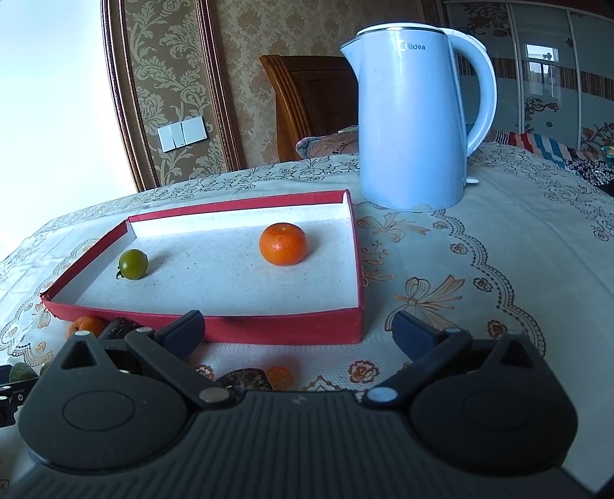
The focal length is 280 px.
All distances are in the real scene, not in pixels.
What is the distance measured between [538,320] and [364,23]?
1940 millimetres

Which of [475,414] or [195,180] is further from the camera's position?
[195,180]

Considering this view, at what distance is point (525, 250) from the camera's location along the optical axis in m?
0.219

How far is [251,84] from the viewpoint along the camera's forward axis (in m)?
1.078

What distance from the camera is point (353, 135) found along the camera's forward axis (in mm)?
1124

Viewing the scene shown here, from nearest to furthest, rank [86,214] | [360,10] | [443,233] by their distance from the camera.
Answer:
1. [443,233]
2. [86,214]
3. [360,10]

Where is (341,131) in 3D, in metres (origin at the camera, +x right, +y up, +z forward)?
(0.205, 0.528, 1.277)

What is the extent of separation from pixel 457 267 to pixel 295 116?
1.058m

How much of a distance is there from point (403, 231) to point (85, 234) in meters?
0.558

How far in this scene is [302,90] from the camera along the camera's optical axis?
113.2cm

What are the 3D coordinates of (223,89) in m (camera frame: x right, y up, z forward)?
(-0.289, 0.591, 0.965)

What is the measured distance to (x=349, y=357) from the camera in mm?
169

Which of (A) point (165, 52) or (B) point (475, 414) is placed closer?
(B) point (475, 414)

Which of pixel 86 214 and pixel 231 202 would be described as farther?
pixel 86 214

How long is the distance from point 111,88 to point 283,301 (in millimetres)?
931

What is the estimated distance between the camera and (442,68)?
254 mm

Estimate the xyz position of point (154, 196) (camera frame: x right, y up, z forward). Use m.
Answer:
(-0.317, 0.101, 0.571)

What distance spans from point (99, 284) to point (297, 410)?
0.336m

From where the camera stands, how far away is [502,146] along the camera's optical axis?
0.562 meters

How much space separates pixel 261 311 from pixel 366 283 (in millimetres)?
87

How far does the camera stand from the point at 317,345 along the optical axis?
18.1 centimetres

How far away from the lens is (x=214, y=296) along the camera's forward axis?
24.1cm

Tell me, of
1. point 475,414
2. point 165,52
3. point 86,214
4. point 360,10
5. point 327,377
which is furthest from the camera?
point 360,10
